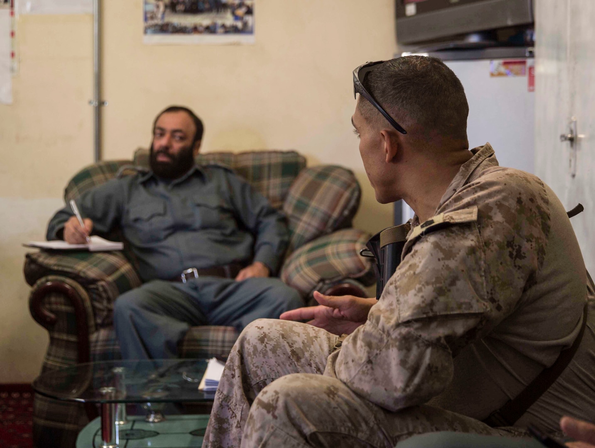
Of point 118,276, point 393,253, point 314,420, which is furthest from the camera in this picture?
point 118,276

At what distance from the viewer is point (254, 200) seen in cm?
304

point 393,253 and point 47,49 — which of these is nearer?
point 393,253

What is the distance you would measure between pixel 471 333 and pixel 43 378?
1.46 meters

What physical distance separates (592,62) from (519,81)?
49.4 inches

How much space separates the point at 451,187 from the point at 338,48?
2448mm

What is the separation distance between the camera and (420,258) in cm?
91

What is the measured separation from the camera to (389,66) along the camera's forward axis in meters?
1.10

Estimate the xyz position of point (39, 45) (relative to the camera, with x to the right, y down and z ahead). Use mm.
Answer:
(-1291, -892, 3273)

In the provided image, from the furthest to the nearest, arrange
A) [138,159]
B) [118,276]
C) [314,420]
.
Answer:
[138,159] > [118,276] > [314,420]

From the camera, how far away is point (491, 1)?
2871mm

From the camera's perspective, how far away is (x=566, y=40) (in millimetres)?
2055

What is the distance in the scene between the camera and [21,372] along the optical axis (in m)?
3.25

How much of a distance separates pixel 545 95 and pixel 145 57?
76.9 inches

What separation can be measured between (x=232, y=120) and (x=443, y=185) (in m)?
2.39

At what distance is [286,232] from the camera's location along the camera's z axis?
9.77 ft

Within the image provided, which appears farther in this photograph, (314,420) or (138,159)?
(138,159)

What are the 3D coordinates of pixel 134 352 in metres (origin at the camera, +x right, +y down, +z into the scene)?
(-0.59, 0.47, 2.37)

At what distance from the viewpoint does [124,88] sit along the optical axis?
332 cm

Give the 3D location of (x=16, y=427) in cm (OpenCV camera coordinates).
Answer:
(-111, 80, 258)

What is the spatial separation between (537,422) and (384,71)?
612mm

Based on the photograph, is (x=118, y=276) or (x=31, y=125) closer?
(x=118, y=276)

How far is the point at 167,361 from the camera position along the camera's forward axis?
6.98ft
